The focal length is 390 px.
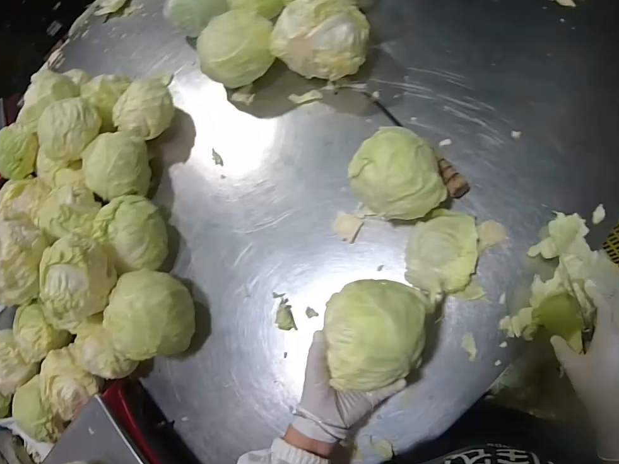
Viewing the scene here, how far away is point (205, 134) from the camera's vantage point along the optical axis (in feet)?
2.114

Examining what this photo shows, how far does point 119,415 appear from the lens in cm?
46.5

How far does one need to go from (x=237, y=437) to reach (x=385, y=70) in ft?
2.040

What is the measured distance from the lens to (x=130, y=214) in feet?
1.719

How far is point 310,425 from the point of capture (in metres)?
0.381

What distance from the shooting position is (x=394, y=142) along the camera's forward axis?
1.373ft

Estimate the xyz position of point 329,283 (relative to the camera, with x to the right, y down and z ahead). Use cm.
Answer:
(2.6, 6.8, 51.3)

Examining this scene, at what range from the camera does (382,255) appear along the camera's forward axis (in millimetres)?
497

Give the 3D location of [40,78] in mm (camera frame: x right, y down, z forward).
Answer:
(-533, -297, 584)

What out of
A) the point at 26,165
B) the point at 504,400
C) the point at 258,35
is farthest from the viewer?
the point at 504,400

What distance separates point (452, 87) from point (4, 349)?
958mm

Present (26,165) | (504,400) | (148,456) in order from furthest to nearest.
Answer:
(504,400)
(26,165)
(148,456)

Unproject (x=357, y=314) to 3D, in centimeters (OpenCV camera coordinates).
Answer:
(4.2, 7.4, 34.1)

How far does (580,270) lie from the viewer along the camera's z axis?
0.402 meters

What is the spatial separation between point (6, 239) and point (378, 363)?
1.717 feet

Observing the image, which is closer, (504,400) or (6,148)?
(6,148)

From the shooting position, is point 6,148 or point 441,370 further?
point 6,148

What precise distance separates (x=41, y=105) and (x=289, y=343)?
62.7 cm

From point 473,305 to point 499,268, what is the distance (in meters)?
0.060

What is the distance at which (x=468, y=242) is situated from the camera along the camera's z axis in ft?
1.487

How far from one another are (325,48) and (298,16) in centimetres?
6.3

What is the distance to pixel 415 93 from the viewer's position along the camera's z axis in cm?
56.3
